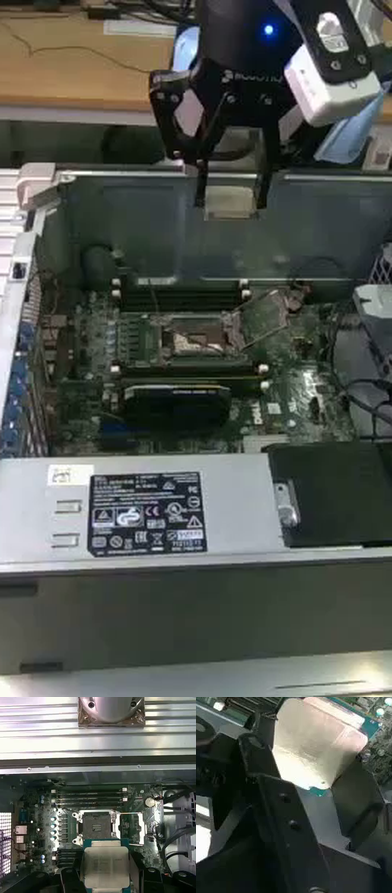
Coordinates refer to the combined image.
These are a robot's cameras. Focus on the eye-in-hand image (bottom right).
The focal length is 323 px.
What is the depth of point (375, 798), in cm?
12.4
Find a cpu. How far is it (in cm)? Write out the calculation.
Location: (312, 744)
Edges: (275, 720), (351, 760)
Size in the image = sqrt((351 - 275)**2 + (760 - 720)**2) = 86 px
Real size ~ 4.0 cm
Distance from the camera = focal length * real size / size in the image = 323 * 4.0 / 86 = 15.0 cm
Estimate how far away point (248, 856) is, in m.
0.07
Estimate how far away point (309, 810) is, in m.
0.30
